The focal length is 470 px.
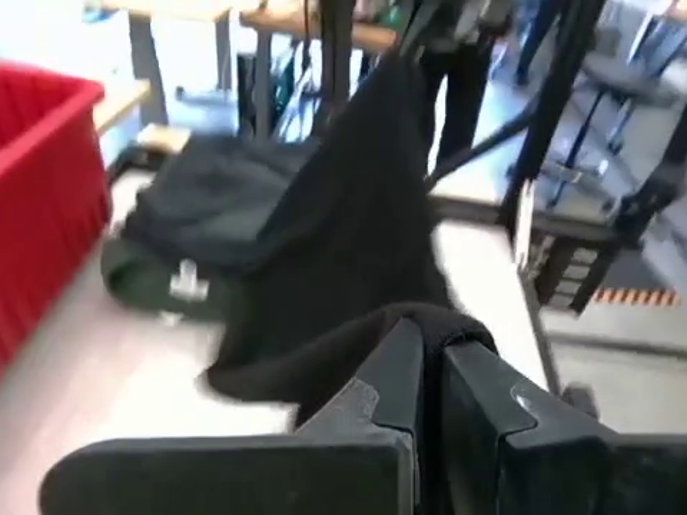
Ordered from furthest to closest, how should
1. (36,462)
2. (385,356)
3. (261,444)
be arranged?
(36,462) > (385,356) > (261,444)

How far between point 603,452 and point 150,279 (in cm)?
63.4

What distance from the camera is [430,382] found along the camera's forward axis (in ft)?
0.294

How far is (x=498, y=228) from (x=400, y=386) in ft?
2.795

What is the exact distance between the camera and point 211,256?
0.587m

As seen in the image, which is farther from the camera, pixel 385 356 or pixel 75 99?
pixel 75 99

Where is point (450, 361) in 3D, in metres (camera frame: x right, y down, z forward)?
(0.019, 0.018, 0.081)

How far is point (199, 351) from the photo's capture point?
59.0 cm

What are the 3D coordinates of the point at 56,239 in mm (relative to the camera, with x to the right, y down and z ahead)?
(-353, -22, 601)

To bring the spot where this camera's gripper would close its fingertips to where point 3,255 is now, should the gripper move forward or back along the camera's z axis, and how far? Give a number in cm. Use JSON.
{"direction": "forward", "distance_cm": 38.9}

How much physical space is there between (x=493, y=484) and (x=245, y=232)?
55.3 centimetres

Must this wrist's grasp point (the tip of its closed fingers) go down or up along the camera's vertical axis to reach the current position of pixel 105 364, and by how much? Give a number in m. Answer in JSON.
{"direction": "down", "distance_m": 0.105}

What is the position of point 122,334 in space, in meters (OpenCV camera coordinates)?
(-0.275, 0.096, 0.601)

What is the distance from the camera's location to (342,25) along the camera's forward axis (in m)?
0.706

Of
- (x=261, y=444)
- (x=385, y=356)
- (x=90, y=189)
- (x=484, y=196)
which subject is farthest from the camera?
(x=484, y=196)

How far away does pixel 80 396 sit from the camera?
530 millimetres

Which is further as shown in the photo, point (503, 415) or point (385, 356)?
point (385, 356)

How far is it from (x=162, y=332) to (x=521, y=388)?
60.3 centimetres

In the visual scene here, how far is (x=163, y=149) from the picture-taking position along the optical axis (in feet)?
3.122

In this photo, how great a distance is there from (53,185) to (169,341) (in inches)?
8.97

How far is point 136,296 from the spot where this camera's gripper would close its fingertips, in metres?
0.580

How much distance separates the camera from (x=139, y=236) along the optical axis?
610 mm

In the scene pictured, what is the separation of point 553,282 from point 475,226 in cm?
23.3

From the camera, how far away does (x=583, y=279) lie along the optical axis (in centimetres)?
93.5

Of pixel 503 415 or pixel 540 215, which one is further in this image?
pixel 540 215

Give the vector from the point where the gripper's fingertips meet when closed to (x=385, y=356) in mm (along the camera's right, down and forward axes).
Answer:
(-12, -2, -25)

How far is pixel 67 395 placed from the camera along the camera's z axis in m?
0.530
